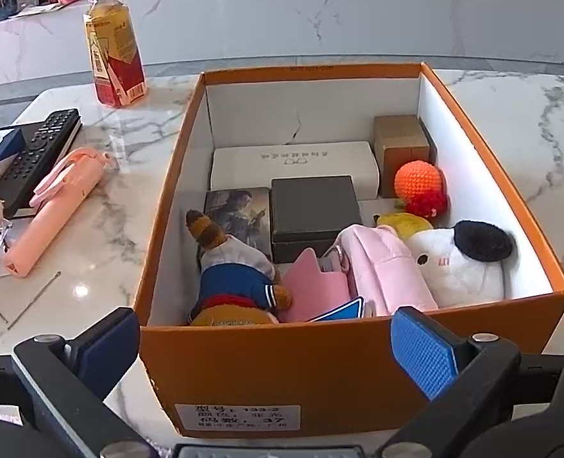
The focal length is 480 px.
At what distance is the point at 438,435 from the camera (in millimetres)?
66

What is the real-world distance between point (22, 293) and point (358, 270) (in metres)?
0.29

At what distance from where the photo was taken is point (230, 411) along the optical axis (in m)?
0.25

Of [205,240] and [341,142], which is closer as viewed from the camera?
[205,240]

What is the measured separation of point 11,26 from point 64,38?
0.927 feet

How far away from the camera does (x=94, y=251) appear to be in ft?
1.36

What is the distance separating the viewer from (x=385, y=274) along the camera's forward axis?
0.870 ft

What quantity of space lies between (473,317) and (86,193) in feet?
1.33

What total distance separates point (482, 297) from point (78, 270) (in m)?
0.33

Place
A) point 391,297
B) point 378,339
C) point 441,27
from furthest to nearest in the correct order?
point 441,27 → point 391,297 → point 378,339

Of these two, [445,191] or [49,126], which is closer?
[445,191]

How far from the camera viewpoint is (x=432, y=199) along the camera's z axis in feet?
1.29

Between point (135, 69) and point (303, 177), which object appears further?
point (135, 69)

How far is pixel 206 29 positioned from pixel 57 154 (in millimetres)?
1434

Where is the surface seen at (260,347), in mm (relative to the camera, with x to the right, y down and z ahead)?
(-9, 54, 214)

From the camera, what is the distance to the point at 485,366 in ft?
0.28

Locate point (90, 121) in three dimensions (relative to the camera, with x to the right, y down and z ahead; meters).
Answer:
(-0.268, -0.149, 0.621)

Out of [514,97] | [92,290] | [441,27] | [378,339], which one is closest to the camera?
[378,339]

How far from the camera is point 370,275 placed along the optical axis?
0.879ft

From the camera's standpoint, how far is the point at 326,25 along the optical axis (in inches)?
68.78

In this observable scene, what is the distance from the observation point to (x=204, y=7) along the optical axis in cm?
171.5

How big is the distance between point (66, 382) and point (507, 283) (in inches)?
10.30

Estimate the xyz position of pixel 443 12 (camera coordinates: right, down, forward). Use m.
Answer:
(0.648, -0.847, 1.677)
